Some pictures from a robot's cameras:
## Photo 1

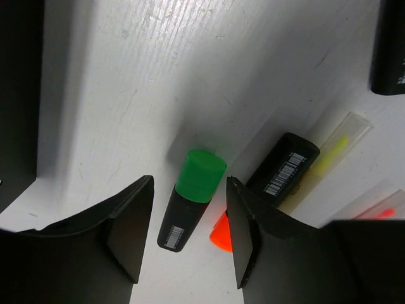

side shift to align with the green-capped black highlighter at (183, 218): Left 0.2 in
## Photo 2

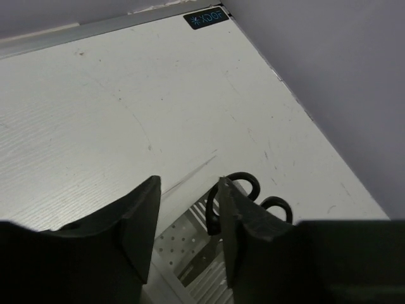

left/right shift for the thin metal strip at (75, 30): Left 6.7 in
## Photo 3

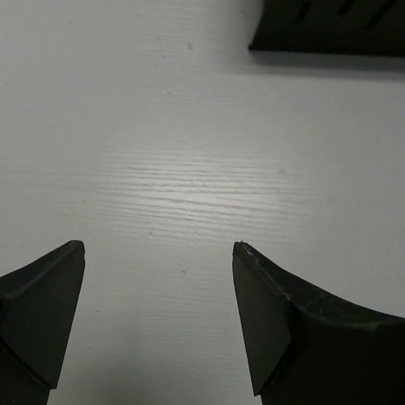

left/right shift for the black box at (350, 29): Right 6.3 in
